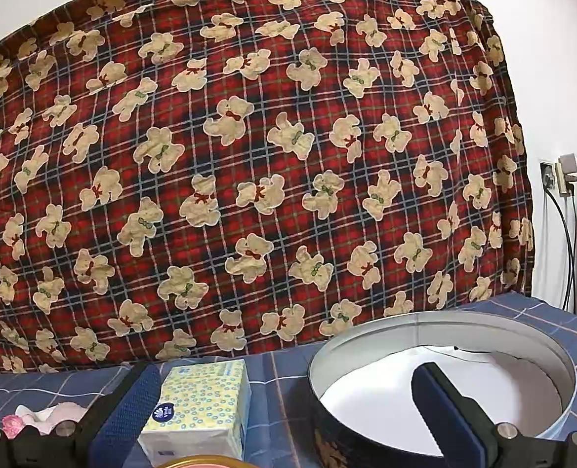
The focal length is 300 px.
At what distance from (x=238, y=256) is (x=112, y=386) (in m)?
0.285

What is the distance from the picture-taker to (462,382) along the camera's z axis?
27.6 cm

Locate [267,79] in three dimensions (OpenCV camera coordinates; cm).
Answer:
(-3.2, -24.1, 42.7)

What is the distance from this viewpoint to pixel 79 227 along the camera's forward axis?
15.18 inches

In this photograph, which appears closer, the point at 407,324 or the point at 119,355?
the point at 407,324

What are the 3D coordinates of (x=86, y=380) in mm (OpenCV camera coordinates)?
(-331, 225, 369)

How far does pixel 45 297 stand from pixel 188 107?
1.274 feet

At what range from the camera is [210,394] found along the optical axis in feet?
0.822

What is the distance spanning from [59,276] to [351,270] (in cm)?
48.8

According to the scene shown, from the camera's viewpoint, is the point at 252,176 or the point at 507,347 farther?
the point at 252,176

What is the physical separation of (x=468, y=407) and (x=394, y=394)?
0.263 m

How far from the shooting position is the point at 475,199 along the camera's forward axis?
1.731 ft

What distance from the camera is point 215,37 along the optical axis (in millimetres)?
438

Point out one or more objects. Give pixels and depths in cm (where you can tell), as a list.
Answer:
- round dark tin (373, 464): 14.7 cm
- socket (561, 179)

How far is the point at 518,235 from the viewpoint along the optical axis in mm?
515

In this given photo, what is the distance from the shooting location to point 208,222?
43.3 cm

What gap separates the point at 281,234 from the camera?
1.509ft

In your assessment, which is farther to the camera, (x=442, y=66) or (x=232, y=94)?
(x=442, y=66)
